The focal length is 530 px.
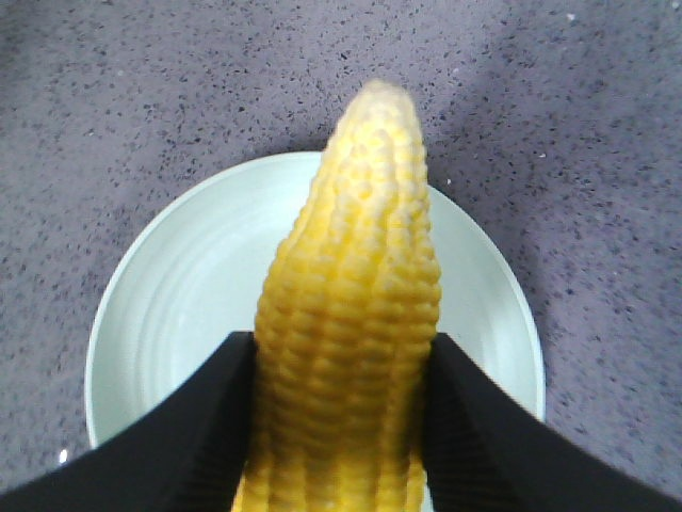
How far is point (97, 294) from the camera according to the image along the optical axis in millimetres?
258

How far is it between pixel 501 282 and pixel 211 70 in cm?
17.4

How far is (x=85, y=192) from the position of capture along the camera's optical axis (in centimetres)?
26.4

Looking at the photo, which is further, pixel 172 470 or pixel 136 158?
pixel 136 158

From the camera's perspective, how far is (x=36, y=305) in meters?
0.26

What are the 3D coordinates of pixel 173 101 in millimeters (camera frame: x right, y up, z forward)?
(-87, 70, 267)

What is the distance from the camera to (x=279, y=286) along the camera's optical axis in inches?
4.08

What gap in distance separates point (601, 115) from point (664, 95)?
0.03 metres

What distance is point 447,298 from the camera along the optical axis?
0.788 ft

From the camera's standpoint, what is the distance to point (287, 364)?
0.10 m

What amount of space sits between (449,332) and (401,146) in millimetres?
155

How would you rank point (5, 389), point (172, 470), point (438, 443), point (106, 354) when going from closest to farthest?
point (172, 470), point (438, 443), point (106, 354), point (5, 389)

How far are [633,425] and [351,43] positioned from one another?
0.732 ft

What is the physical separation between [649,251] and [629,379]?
60mm

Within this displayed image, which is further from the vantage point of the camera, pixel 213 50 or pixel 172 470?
pixel 213 50

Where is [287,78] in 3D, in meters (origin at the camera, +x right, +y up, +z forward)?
(-0.029, 0.081, 0.265)

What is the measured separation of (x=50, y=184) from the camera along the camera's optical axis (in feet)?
0.87

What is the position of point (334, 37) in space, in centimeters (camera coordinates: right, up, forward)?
(-0.6, 10.2, 26.7)

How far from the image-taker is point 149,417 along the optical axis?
8.0 centimetres

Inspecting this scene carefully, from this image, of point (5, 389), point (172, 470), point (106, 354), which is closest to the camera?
point (172, 470)

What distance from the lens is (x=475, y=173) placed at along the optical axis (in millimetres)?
255

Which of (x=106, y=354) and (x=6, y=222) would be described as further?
(x=6, y=222)

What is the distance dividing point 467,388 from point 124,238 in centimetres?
21.4
